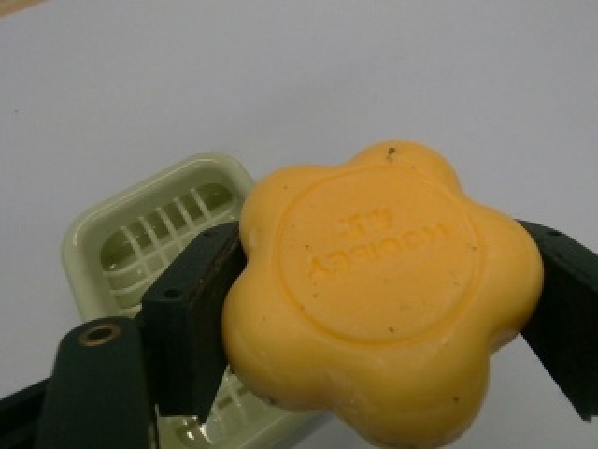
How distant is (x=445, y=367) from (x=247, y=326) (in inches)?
1.26

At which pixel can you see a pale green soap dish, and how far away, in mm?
(152, 232), 194 mm

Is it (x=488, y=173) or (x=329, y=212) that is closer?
(x=329, y=212)

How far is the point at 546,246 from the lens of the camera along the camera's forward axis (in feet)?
0.258

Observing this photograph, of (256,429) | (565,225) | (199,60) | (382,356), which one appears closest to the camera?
(382,356)

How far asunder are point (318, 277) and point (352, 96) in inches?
7.57

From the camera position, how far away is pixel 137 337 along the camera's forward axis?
0.067 m

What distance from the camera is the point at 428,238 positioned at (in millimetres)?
68

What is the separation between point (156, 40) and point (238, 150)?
0.108 meters

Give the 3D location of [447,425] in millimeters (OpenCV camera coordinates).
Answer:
(23, 31, 60)

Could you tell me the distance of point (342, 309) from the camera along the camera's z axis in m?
0.065

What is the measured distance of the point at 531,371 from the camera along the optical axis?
16.7 cm

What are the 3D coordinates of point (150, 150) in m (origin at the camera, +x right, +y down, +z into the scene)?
(-0.083, -0.041, 0.235)

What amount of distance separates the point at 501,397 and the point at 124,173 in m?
0.217

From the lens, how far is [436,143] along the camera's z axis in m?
0.220

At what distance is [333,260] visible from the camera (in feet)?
0.229

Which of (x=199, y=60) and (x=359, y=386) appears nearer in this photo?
(x=359, y=386)

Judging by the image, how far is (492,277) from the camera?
0.066 metres
